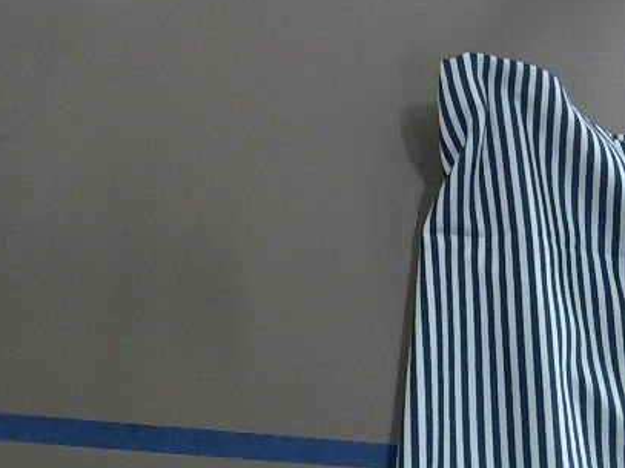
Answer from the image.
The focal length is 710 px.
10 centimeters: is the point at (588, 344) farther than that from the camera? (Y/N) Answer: Y
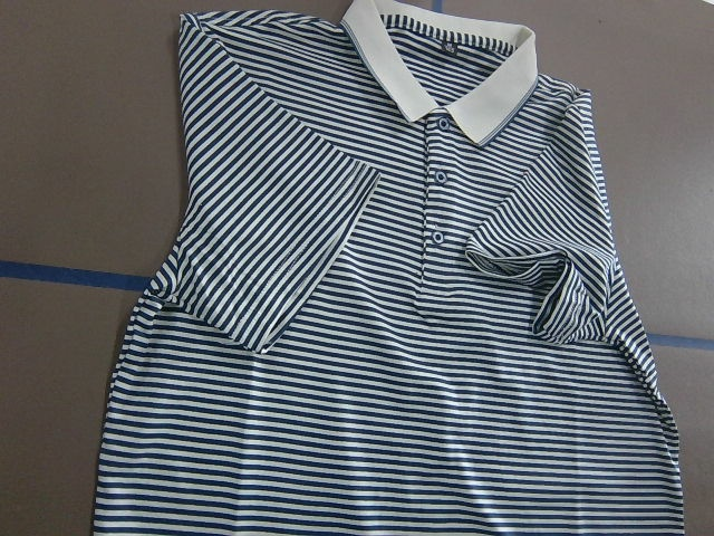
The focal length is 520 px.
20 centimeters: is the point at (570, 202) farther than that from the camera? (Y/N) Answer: Y
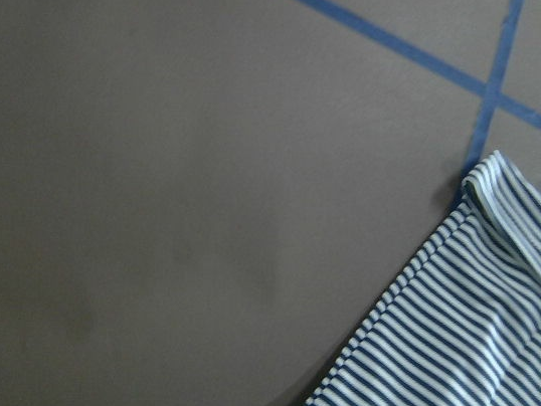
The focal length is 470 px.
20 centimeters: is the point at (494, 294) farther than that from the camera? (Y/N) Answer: Y
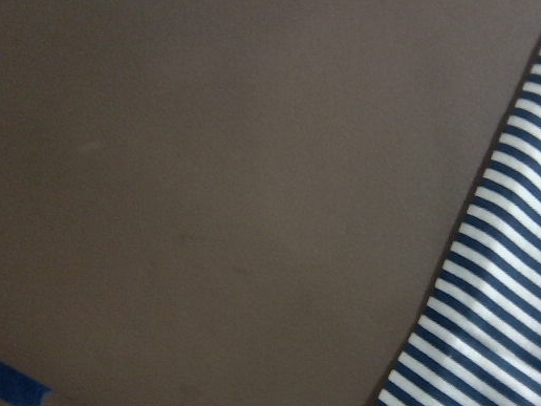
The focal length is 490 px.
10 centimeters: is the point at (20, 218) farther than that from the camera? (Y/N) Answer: Y
